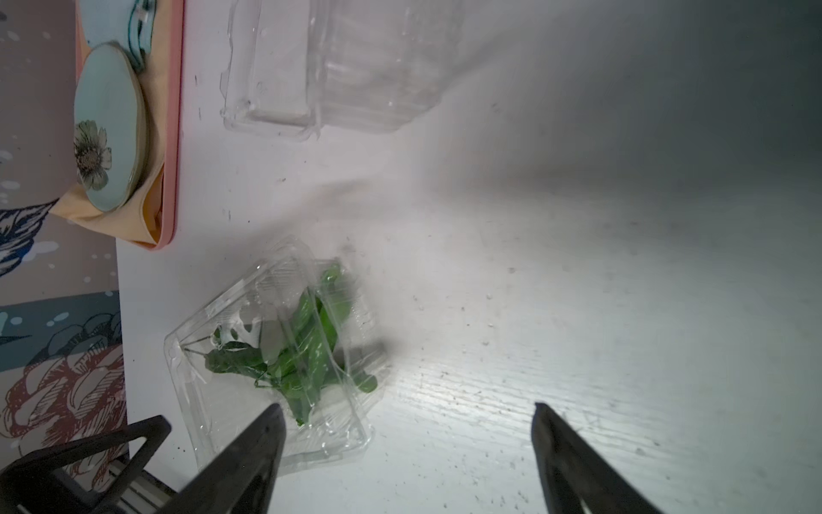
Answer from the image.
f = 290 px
If I want the fingers aimed exactly at the pink tray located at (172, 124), how do I shift them without going forward? In inches, please. Return JSON. Use signs: + is left and down.
Answer: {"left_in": 11, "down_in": -3}
Left or right of the claw is the container located at (343, 63)? Return JSON.
Answer: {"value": "left"}
how far ahead along the gripper direction is the container located at (343, 63)
In inches, please. Return JSON.
Answer: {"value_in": 8}
Give the along-axis distance from the fingertip plane to the pink tray. In inches, please. Return JSON.
Answer: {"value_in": 12}
How big a vertical shift, in the gripper's own frame, aims the gripper at the container located at (343, 63)? In inches, please. Return JSON. Positive means down.
Answer: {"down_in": -4}
